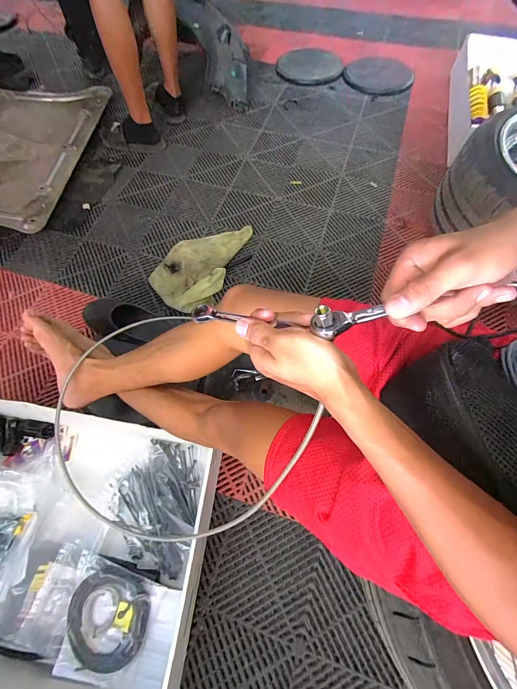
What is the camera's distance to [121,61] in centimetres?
106.6

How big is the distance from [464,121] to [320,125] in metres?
0.642

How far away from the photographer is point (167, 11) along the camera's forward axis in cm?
114.5

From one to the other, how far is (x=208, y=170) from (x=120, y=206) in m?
0.378

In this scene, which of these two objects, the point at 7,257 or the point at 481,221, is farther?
the point at 7,257

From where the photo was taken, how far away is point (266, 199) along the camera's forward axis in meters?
1.125

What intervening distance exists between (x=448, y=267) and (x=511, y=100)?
5.938ft

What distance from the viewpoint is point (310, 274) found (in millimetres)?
972

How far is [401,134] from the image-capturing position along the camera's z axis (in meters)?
1.327

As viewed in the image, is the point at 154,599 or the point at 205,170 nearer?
the point at 154,599

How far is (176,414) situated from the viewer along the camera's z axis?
57.3cm

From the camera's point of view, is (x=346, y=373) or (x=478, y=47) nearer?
(x=346, y=373)

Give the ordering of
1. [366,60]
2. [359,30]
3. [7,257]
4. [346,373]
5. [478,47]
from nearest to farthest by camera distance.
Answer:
[346,373] < [7,257] < [478,47] < [366,60] < [359,30]

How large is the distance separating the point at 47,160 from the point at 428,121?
1622 mm

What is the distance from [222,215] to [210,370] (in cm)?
73.5

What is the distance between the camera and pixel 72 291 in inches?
37.41

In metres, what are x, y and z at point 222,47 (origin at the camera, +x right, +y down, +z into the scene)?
(-0.154, -1.270, 1.264)

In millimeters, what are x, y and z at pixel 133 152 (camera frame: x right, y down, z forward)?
(-525, -808, 1247)

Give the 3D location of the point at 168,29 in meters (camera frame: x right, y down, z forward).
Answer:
(-0.368, -1.288, 1.210)

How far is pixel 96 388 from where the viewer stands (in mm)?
624

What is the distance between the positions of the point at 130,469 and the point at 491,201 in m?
1.092

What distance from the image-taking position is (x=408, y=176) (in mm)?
1193

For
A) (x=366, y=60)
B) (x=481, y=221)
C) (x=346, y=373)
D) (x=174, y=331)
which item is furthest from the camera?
(x=366, y=60)
